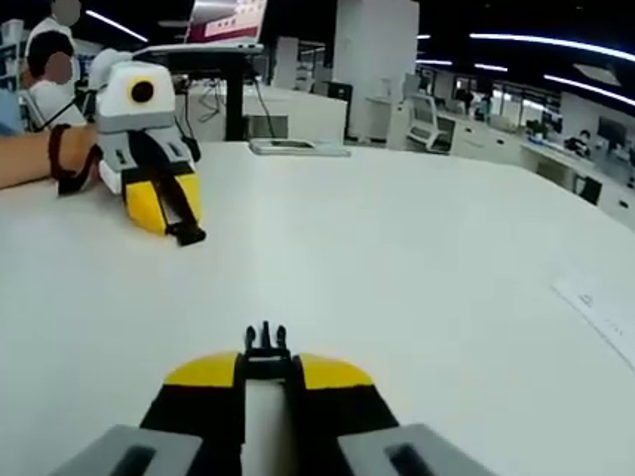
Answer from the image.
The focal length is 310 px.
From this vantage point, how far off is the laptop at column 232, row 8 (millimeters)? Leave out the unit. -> 570
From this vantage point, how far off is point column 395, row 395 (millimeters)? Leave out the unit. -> 118
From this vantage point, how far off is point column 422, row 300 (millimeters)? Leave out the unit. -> 181
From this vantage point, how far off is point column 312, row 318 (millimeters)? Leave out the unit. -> 157
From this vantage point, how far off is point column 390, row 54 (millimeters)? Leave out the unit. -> 3829
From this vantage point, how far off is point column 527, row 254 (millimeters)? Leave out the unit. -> 258
